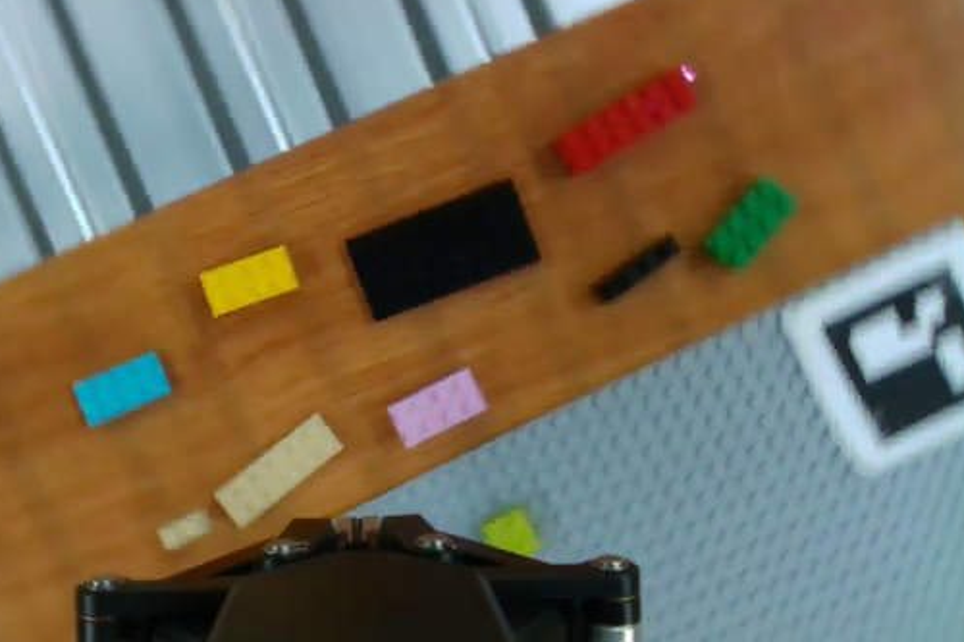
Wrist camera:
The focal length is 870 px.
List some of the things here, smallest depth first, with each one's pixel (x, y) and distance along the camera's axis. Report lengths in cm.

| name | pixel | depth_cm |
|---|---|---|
| green lego brick | [768, 207] | 30.0 |
| red lego brick | [666, 99] | 30.1 |
| black lego brick | [654, 257] | 30.2 |
| green lego brick | [513, 531] | 30.6 |
| yellow lego brick | [267, 274] | 30.7 |
| black lego brick | [484, 234] | 30.7 |
| pink lego brick | [430, 411] | 31.0 |
| yellow lego brick | [313, 444] | 31.2 |
| blue lego brick | [112, 394] | 31.4 |
| yellow lego brick | [195, 525] | 31.7 |

